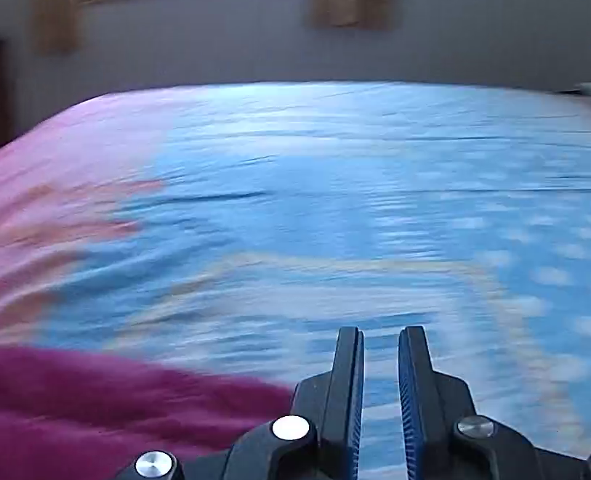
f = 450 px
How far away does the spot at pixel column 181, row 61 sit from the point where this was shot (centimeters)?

177.2

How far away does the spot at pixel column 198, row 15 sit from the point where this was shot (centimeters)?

168.9

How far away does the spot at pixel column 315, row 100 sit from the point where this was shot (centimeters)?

92.9

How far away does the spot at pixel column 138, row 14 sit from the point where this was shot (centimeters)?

167.9

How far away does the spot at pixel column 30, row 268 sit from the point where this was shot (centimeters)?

41.6

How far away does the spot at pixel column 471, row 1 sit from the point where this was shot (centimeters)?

157.2

